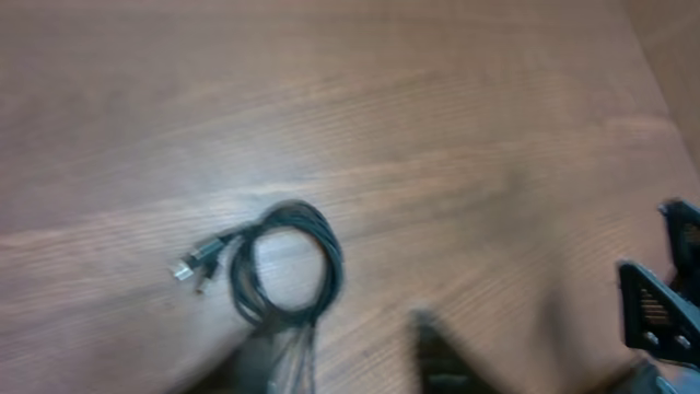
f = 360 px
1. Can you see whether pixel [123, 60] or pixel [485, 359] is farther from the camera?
pixel [485, 359]
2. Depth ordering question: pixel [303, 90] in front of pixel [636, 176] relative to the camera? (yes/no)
yes
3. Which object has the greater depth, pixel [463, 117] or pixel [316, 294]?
pixel [463, 117]
